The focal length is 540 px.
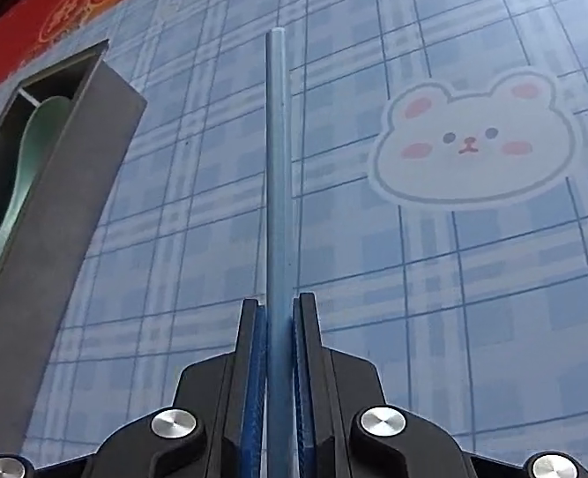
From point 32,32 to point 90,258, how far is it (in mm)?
369

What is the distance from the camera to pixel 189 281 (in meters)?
0.196

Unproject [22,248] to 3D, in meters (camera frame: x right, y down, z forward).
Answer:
(-0.112, 0.006, 0.206)

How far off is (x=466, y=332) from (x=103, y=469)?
96 mm

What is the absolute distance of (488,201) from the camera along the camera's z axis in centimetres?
14.8

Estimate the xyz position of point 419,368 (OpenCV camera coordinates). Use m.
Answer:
(0.032, 0.034, 0.137)

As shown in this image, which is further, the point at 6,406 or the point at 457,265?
the point at 6,406

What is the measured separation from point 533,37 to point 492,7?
2.5 centimetres

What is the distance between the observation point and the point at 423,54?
0.612ft

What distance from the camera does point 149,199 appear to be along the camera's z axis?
232 mm

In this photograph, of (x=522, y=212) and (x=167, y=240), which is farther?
(x=167, y=240)

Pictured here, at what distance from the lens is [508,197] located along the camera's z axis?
0.145 m

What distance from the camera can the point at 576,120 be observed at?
0.143 metres

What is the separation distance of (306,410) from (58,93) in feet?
0.848

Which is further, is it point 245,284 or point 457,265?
point 245,284

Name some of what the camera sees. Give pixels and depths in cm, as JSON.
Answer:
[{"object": "blue plaid mat", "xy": [463, 309], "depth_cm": 13.8}, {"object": "tray", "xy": [57, 203], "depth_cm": 22.2}]

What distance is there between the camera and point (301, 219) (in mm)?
182

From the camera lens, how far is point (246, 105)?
8.92 inches
